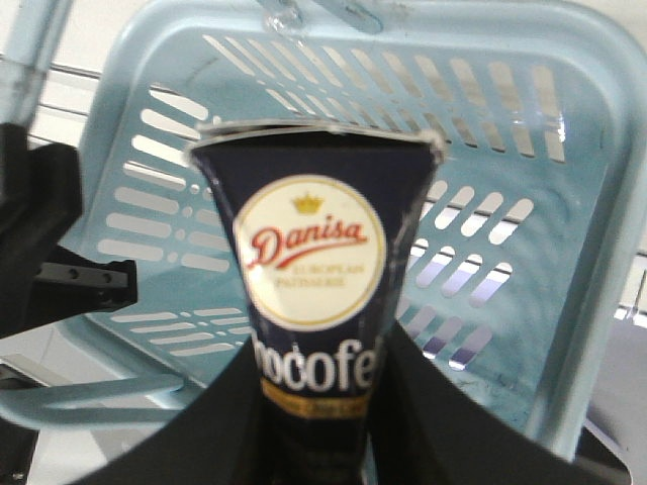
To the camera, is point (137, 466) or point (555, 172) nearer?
point (137, 466)

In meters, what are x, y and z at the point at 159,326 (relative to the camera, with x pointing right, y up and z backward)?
(-0.096, -0.059, -0.293)

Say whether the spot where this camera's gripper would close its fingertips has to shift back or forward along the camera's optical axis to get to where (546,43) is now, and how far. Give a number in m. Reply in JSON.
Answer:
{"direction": "forward", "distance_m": 0.054}

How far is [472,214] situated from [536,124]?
0.100 metres

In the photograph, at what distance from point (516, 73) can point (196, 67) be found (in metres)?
0.191

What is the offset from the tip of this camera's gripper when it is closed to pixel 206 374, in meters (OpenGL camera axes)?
(-0.059, -0.044, -0.131)

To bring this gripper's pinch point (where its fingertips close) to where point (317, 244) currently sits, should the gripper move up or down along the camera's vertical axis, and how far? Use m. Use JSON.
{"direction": "up", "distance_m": 0.027}

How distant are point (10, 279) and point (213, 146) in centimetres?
9.7

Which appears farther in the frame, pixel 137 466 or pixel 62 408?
pixel 62 408

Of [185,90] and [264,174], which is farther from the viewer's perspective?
[185,90]

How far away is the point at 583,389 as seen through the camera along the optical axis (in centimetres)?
15.5

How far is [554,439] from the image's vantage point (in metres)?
0.155

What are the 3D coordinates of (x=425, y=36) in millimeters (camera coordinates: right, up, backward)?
(41, 76, -199)

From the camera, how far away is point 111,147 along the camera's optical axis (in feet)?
0.971

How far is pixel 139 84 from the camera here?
0.968ft

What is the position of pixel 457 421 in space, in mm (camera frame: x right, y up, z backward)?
(19, -28, -71)

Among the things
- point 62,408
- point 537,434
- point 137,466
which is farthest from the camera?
point 62,408

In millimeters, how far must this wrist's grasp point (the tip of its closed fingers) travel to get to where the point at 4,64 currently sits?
112

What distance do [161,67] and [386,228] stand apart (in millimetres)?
260

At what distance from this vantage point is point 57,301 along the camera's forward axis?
0.199m

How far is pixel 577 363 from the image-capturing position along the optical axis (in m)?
0.158

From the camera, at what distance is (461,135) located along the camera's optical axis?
0.300 meters

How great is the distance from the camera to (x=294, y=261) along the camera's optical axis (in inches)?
2.96

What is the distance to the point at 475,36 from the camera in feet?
0.614

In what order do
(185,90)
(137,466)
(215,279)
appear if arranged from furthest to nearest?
(215,279), (185,90), (137,466)

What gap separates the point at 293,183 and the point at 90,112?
25.4 cm

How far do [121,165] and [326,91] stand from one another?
132 mm
